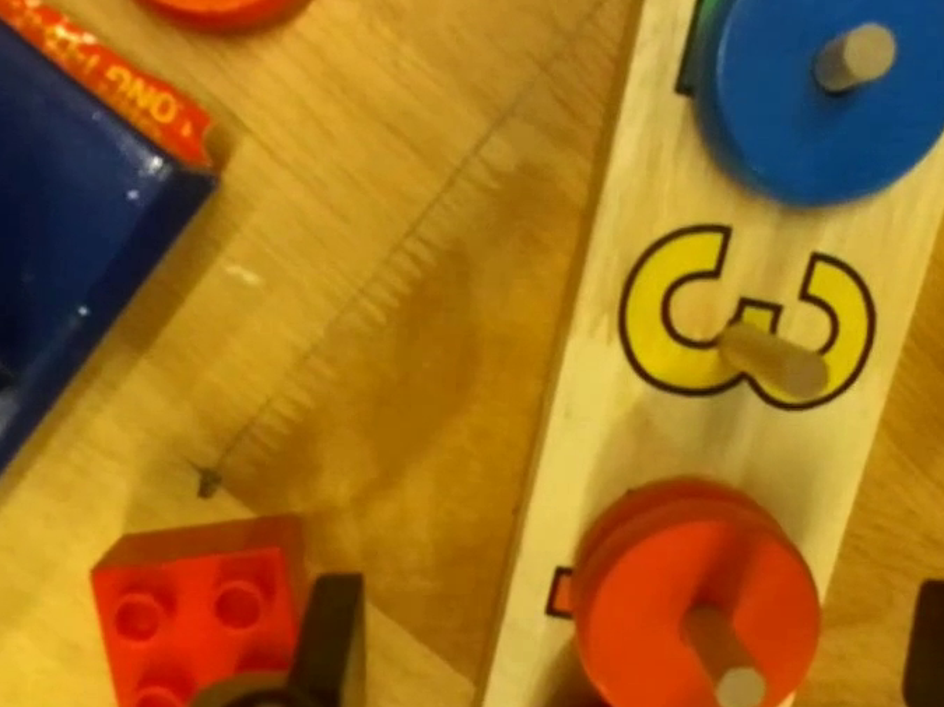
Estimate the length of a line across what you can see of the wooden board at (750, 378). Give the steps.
Real span ≈ 5.3 cm
Endpoints: (566, 336), (881, 408)
Apparent span = √((881 − 566)² + (408 − 336)²) = 323 px
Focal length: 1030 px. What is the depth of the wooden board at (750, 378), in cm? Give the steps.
Distance = focal length × real span ÷ apparent span = 1030 × 5.3 ÷ 323 = 16.9 cm
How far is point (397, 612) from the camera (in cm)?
18.7
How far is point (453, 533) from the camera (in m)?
0.18
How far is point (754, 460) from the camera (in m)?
0.17
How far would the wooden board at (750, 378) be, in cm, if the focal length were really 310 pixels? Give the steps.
Distance = focal length × real span ÷ apparent span = 310 × 5.3 ÷ 323 = 5.1 cm
